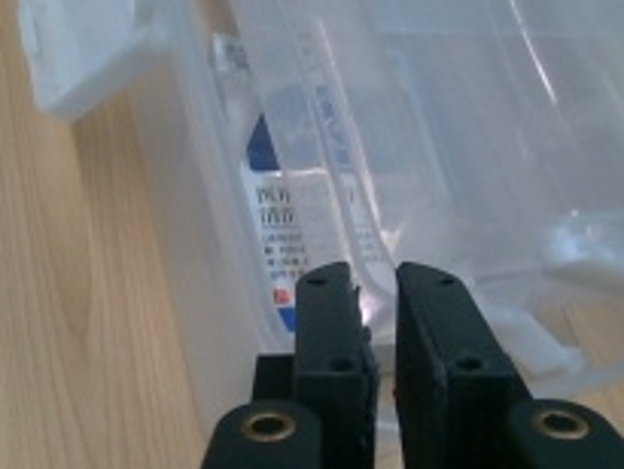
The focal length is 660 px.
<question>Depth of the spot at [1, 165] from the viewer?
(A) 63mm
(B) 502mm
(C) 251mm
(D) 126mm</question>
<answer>C</answer>
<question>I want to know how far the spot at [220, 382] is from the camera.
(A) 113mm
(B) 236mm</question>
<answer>B</answer>
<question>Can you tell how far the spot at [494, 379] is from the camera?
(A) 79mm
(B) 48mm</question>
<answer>A</answer>
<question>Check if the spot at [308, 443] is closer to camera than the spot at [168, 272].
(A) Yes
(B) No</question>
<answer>A</answer>
